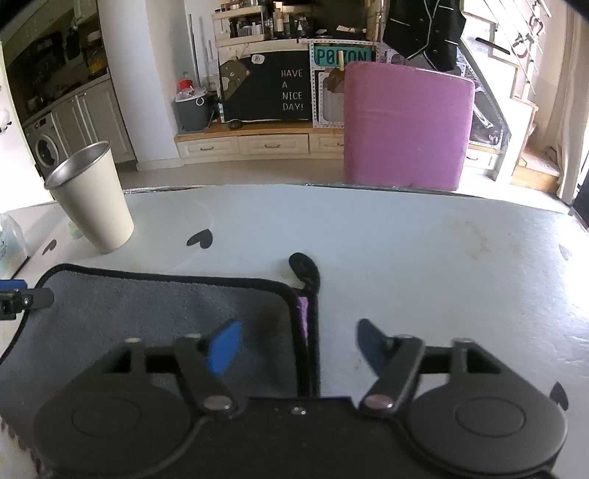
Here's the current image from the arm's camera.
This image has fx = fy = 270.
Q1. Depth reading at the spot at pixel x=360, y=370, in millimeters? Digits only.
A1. 165

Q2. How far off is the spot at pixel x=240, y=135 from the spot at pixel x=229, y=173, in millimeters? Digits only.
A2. 279

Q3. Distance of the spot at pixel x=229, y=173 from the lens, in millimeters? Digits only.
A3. 1757

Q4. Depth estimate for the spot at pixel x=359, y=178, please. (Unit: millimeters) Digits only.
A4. 1542

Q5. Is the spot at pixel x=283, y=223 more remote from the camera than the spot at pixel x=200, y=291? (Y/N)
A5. Y

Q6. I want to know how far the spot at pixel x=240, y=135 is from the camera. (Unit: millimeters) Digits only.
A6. 1703

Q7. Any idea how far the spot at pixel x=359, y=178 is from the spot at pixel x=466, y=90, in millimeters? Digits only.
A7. 859

